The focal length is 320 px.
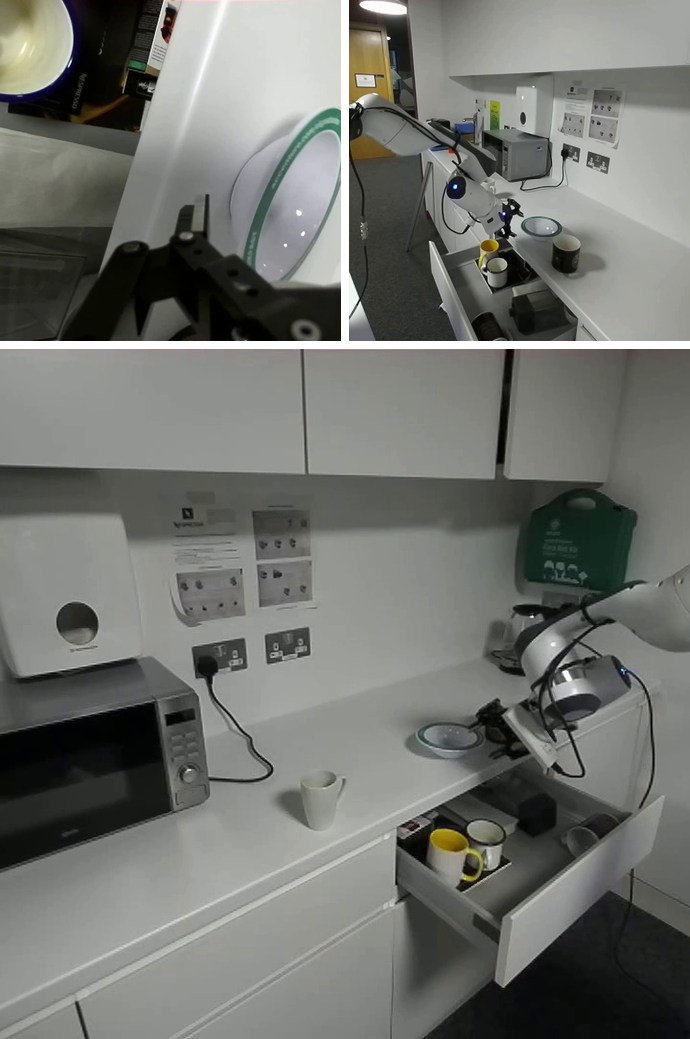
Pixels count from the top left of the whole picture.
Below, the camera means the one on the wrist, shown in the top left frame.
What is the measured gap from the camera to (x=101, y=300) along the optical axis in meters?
0.092

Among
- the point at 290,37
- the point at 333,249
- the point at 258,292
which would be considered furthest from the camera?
the point at 333,249

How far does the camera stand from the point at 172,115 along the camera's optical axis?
19.8cm

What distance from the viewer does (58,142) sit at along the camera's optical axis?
0.342 meters

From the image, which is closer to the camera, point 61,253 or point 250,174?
point 250,174

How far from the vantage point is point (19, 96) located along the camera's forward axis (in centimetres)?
23.7

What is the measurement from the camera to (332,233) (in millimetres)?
518

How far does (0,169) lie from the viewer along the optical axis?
1.010ft

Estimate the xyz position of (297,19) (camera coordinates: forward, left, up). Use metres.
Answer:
(0.226, -0.092, 0.110)

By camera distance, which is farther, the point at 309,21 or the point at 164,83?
the point at 309,21

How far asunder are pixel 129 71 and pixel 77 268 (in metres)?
0.220

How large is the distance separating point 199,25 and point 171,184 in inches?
3.75

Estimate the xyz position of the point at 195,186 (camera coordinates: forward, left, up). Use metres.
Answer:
(0.217, -0.017, -0.011)

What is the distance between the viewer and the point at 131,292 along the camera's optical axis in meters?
0.096

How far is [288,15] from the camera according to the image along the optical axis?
217 millimetres

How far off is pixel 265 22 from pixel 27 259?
27.6 cm

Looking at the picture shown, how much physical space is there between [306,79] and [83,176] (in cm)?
25.1
